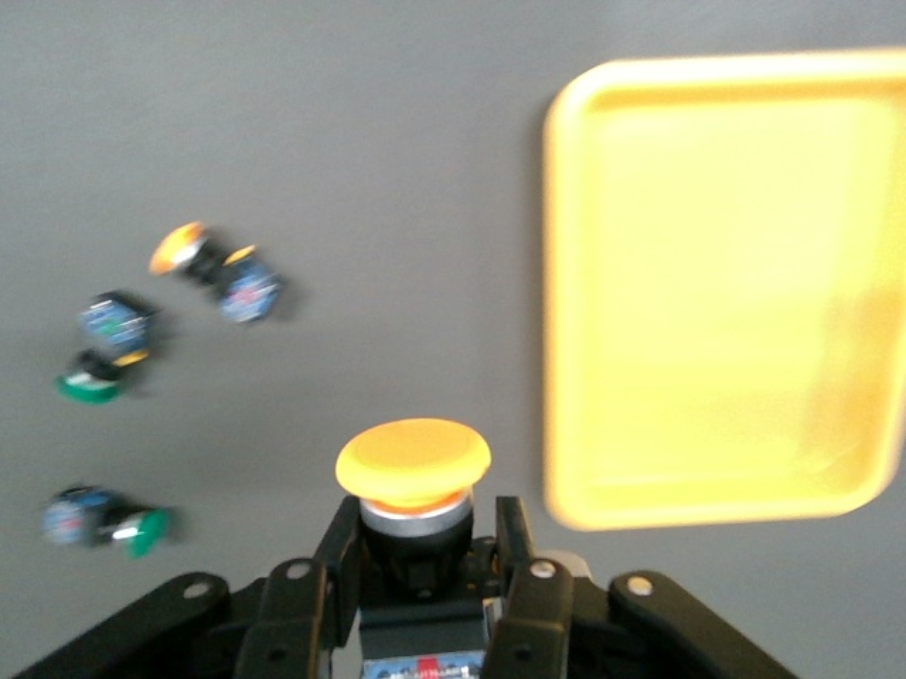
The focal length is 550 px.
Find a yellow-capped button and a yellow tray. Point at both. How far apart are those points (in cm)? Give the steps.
Yellow-capped button: at (404, 463), depth ≈ 13.3 cm
Yellow tray: at (725, 194), depth ≈ 38.2 cm
Gap across the image ≈ 24.1 cm
Depth gap = 38.2 - 13.3 = 24.9 cm
Total distance = √(gap across the image² + depth gap²) = √(24.1² + 24.9²) = 34.7 cm
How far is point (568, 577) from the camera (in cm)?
11.5
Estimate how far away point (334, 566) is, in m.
0.124
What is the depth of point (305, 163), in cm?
37.5
